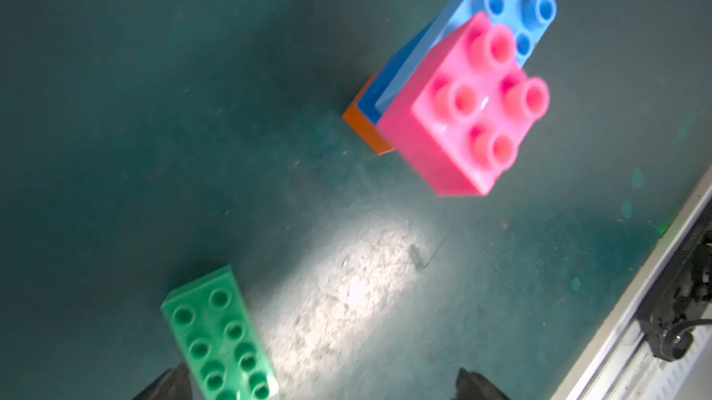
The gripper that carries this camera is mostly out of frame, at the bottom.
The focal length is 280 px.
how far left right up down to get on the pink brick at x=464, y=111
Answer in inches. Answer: 1.4 inches right and 3.2 inches up.
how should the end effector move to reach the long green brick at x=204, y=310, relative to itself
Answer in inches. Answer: It needs 2.1 inches left, 0.2 inches up and 1.3 inches forward.
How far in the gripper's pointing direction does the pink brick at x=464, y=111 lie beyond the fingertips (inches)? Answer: That'd be 0.5 inches.
